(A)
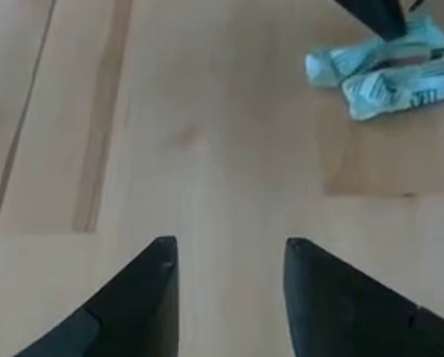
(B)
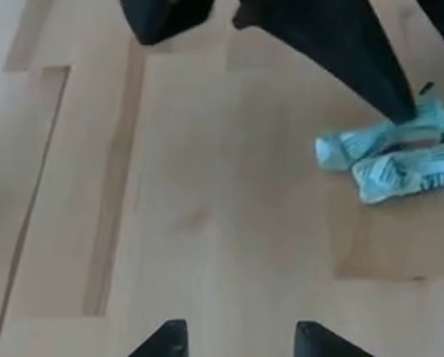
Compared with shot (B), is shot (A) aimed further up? no
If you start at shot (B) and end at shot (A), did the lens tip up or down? down
